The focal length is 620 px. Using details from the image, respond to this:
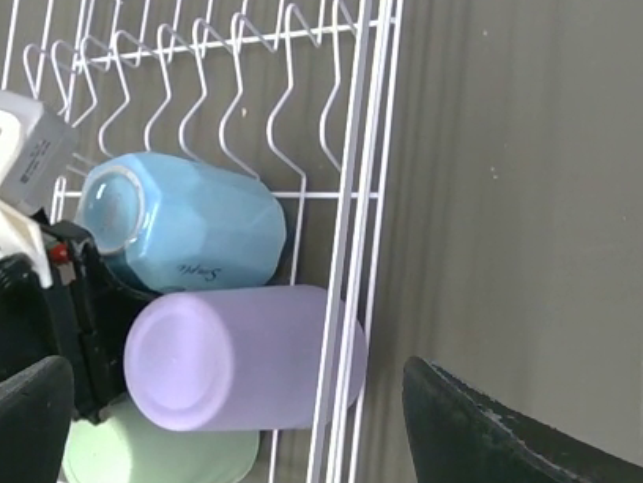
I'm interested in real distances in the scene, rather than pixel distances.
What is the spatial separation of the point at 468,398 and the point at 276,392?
18.1cm

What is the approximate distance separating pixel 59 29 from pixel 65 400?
0.498 metres

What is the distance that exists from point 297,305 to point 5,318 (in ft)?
0.460

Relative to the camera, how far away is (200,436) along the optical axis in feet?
1.103

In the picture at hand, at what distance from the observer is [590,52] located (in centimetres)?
36.2

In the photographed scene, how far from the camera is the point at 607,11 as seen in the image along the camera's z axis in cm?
36.2

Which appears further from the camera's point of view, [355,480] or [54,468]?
[355,480]

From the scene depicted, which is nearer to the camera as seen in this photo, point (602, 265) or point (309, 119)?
point (602, 265)

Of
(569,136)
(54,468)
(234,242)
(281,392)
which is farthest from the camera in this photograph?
(569,136)

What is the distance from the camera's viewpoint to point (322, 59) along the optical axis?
426 mm

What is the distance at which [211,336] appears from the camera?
0.848 feet

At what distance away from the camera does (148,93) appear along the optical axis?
48.5 cm

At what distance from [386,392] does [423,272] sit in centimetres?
7.5

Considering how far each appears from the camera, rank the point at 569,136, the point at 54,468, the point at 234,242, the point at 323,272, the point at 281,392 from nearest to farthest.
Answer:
the point at 54,468, the point at 281,392, the point at 234,242, the point at 569,136, the point at 323,272

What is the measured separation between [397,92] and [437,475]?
0.315 m

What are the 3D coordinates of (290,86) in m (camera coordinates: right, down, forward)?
(-0.022, -0.105, 0.429)

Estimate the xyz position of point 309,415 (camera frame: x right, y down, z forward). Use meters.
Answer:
(-0.006, 0.092, 0.321)

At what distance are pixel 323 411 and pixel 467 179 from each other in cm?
16.8

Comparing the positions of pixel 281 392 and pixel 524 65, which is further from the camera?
pixel 524 65

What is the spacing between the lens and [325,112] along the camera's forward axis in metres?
0.417

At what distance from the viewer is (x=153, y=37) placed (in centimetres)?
48.9

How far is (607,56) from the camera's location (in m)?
0.358

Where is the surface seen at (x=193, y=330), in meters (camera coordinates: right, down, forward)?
(-0.056, 0.039, 0.262)
